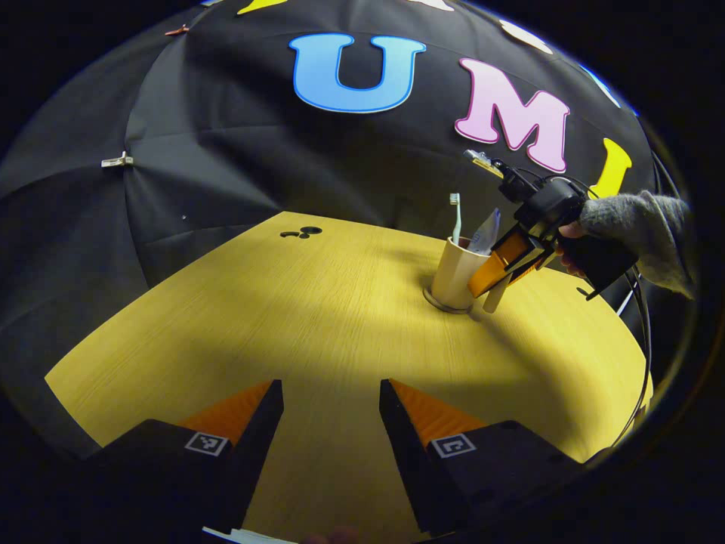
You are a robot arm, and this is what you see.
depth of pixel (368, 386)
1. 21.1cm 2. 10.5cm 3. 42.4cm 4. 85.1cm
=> 1
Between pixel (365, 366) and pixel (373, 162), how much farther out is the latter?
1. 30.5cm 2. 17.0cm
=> 1
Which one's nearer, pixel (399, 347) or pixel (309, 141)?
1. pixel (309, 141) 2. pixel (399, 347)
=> 2
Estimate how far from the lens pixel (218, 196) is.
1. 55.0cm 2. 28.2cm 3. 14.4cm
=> 1
